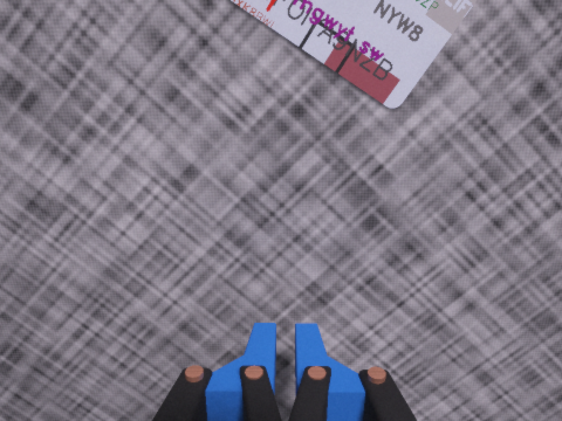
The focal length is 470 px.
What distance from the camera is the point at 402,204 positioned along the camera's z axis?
0.496 ft

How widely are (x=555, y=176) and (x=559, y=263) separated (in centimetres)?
3.2

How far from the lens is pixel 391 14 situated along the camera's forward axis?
0.129m

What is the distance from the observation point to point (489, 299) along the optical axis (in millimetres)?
164

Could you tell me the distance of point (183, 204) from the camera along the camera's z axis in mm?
152

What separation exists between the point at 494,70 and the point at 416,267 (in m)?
0.067

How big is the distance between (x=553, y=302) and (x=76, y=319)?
17.0 centimetres

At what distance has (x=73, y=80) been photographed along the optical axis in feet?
0.454

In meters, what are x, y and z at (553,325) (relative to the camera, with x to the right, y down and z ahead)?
(0.098, 0.041, 0.167)

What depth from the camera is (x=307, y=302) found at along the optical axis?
16.5 centimetres

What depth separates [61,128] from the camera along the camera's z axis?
0.472ft

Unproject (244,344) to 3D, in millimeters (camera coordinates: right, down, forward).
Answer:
(-14, 50, 173)

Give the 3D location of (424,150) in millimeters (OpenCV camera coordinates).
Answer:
(44, -19, 144)

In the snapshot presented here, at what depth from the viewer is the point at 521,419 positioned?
0.184 metres

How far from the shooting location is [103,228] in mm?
156

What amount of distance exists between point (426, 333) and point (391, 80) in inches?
3.62
